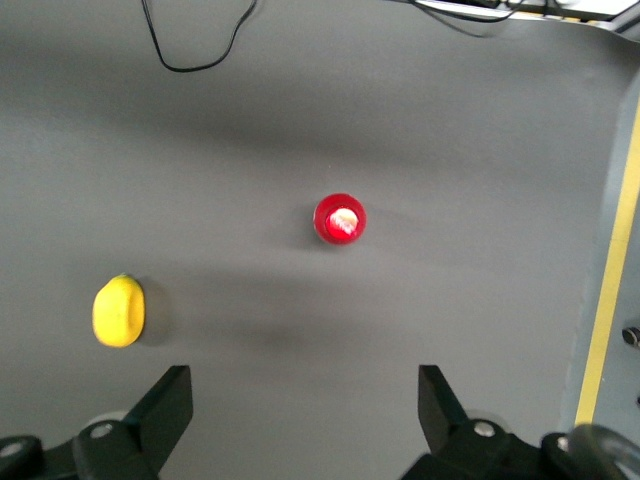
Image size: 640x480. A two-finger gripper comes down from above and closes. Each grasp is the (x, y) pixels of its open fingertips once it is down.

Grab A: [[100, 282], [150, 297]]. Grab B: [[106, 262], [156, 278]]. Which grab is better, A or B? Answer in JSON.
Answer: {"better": "A", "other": "slips"}

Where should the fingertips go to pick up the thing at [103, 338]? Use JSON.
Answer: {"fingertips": [[87, 306], [157, 300]]}

